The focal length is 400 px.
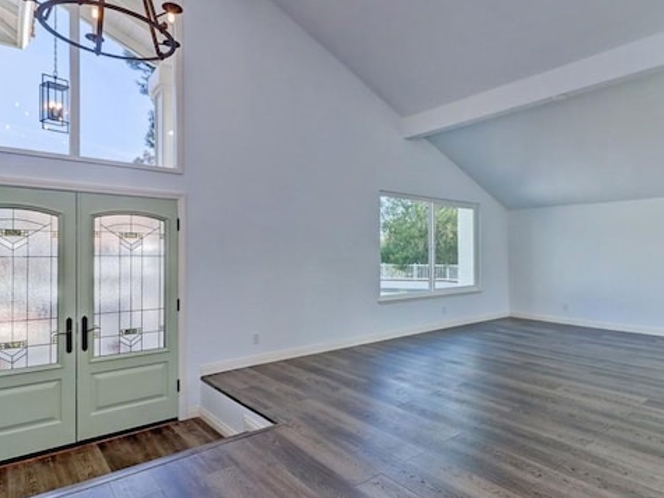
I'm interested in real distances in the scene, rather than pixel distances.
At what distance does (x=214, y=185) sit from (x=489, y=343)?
4254 millimetres

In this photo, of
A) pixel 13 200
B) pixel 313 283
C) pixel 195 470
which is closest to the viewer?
pixel 195 470

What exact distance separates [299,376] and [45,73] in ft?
11.9

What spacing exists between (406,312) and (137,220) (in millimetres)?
3915

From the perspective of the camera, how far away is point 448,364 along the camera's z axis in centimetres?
463

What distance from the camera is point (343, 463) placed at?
2.53 m

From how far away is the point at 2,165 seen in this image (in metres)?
3.56

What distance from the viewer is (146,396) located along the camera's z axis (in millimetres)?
4106

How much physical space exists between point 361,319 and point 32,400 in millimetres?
3598

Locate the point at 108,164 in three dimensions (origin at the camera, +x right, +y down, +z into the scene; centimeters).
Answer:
(-202, -77, 398)

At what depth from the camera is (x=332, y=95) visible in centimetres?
553

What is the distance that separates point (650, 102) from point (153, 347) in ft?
20.0

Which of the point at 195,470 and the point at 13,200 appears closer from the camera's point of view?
the point at 195,470

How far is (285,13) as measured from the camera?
5.20 meters

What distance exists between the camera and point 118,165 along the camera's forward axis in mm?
4025

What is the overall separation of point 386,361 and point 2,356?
3.57 meters

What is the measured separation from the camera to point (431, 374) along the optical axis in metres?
4.28

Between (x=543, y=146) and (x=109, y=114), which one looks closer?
(x=109, y=114)

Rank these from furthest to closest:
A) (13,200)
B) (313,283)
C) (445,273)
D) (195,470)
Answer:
(445,273)
(313,283)
(13,200)
(195,470)

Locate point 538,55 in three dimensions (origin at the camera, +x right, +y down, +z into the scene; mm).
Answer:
(2240, -2085, 4214)

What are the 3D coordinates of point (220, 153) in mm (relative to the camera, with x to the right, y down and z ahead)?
(-1194, -1040, 4611)

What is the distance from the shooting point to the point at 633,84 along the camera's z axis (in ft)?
14.2

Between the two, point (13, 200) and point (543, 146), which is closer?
point (13, 200)
